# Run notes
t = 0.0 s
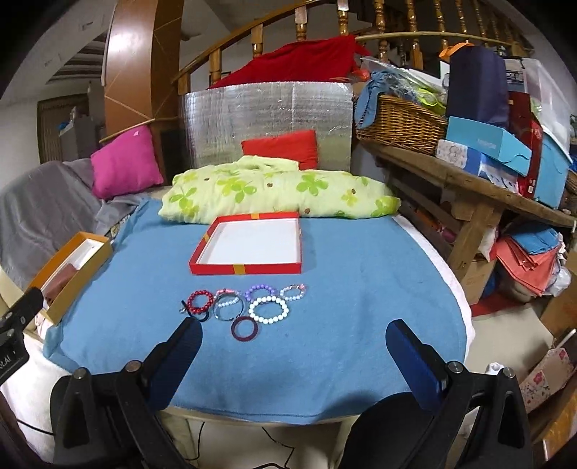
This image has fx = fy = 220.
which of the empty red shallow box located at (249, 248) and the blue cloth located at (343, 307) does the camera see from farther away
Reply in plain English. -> It's the empty red shallow box.
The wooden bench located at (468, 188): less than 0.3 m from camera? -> no
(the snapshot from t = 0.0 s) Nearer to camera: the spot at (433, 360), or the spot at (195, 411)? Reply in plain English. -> the spot at (433, 360)
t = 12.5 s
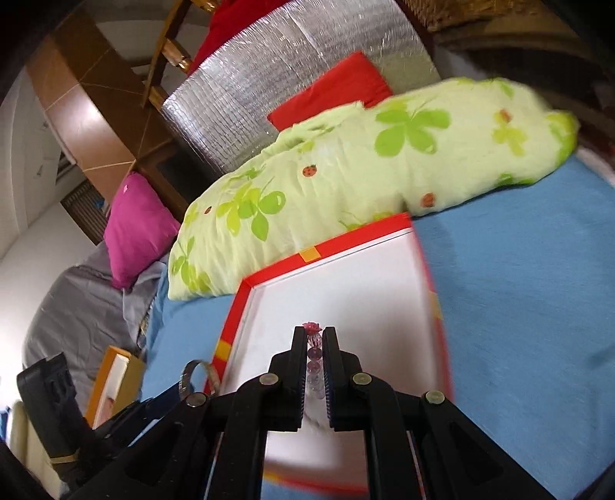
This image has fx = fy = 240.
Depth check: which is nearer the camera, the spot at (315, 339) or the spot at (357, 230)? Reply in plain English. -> That's the spot at (315, 339).
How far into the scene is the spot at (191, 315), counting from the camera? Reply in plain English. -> Roughly 0.474 m.
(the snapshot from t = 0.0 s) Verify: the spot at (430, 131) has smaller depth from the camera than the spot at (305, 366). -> no
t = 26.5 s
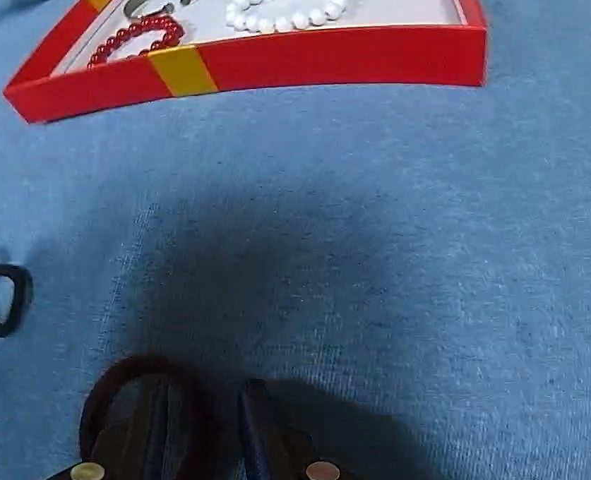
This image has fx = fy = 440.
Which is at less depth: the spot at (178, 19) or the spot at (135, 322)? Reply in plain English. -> Should be the spot at (135, 322).
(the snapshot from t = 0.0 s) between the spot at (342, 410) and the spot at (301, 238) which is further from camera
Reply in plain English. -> The spot at (301, 238) is farther.
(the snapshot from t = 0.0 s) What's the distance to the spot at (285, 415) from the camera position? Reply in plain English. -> Somewhere near 0.267 m.
